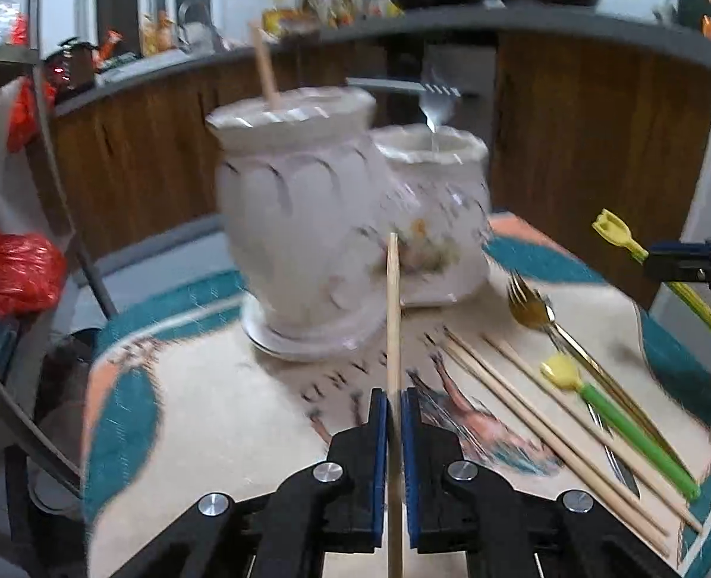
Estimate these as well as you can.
camera-to-green-handled spoon near column 622, row 429 distance	15.9 centimeters
the wooden chopstick near column 394, row 310 camera distance	14.8 centimeters
estimated depth of the gold fork near column 532, row 304	24.4 centimeters
the bench near column 217, row 458 vs the point at column 679, row 182 nearer	the bench near column 217, row 458
more distant of the point at column 643, row 344 / the point at column 428, row 453	the point at column 643, row 344
